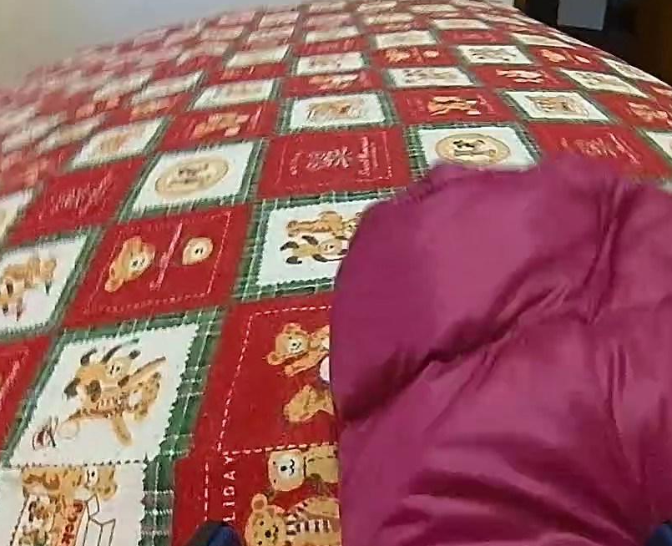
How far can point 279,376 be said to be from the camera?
0.606ft

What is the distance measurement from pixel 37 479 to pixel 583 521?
7.11 inches

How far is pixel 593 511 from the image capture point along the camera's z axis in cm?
8.8

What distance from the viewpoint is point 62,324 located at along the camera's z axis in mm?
227

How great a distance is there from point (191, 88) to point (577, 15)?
12.402 ft

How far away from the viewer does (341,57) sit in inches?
21.86

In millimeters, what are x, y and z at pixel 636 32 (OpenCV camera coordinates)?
(1433, -1341, 2142)

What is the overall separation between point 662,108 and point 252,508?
1.611ft

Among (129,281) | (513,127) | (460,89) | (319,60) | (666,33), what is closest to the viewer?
(129,281)

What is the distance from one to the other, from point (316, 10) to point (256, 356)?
90.6cm

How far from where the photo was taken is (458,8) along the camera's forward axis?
0.848 meters

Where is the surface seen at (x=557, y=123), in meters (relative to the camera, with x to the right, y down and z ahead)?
(0.164, -0.124, 0.366)

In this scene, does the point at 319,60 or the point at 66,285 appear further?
the point at 319,60

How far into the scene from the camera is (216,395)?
0.593ft

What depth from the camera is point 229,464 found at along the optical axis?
0.156 metres

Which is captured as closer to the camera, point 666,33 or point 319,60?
point 319,60

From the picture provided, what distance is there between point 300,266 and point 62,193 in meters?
0.226

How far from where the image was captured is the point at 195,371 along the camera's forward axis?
0.629 feet

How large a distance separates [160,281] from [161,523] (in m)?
0.128

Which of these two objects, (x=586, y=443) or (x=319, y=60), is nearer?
(x=586, y=443)

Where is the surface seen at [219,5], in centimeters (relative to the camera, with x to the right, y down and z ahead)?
(-48.9, -103.9, 176.7)

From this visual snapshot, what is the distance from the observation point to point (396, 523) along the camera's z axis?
96 mm

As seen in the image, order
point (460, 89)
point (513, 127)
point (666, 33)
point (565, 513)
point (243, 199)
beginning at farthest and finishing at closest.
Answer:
point (666, 33) > point (460, 89) > point (513, 127) > point (243, 199) > point (565, 513)
